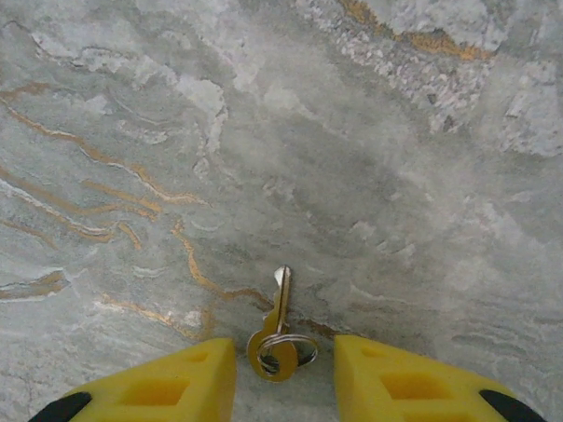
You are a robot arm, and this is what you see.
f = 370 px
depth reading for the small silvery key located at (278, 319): 4in.
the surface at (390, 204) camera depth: 3in.
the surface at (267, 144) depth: 3in.
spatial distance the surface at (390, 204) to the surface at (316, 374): 2in.
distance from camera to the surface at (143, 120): 4in.
